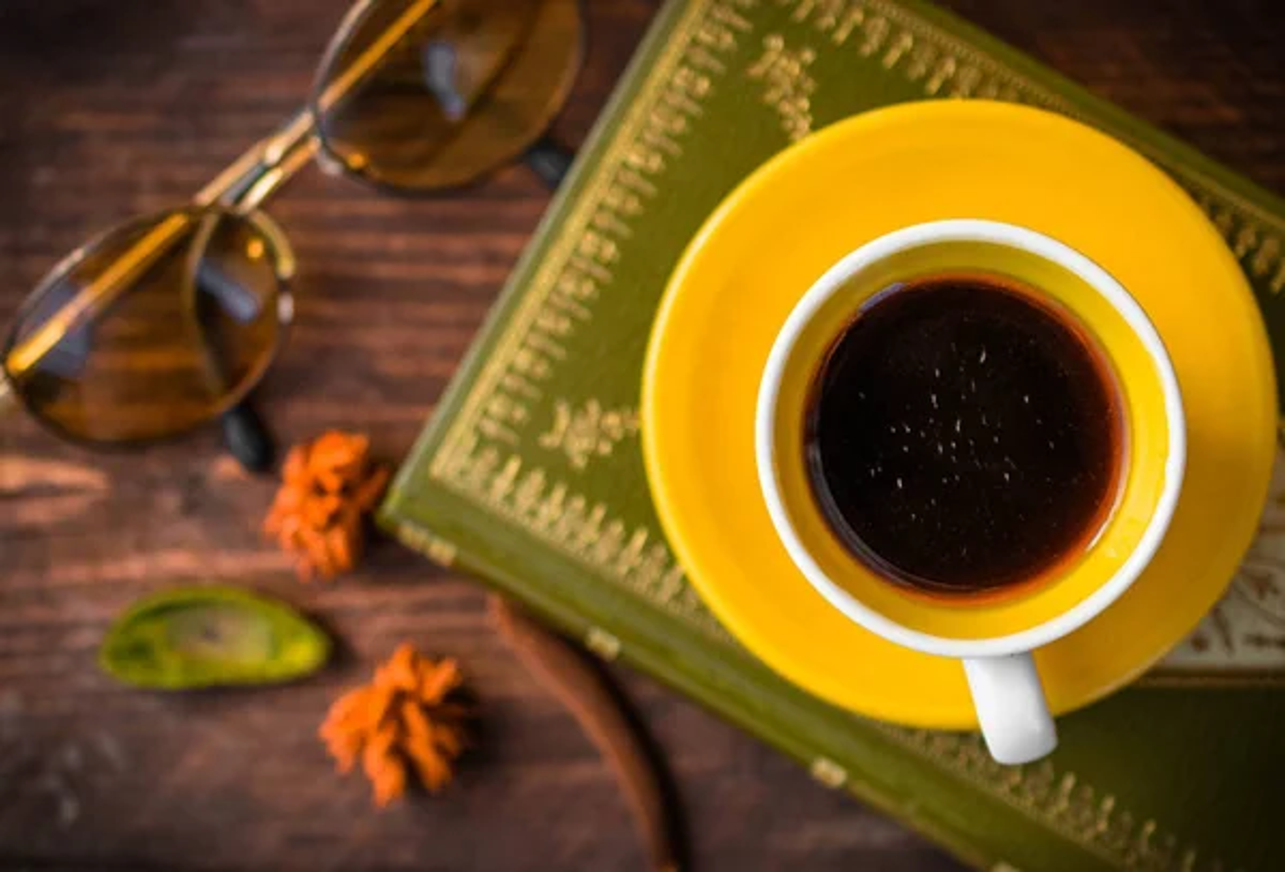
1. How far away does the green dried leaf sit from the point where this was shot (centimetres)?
approx. 41.9 centimetres
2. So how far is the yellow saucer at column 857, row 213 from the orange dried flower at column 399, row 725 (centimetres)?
approx. 16.3 centimetres
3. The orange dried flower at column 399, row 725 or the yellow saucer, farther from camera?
the orange dried flower
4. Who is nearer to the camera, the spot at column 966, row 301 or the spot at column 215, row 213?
the spot at column 966, row 301
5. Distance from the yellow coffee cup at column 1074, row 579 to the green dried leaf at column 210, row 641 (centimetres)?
approx. 20.8 centimetres
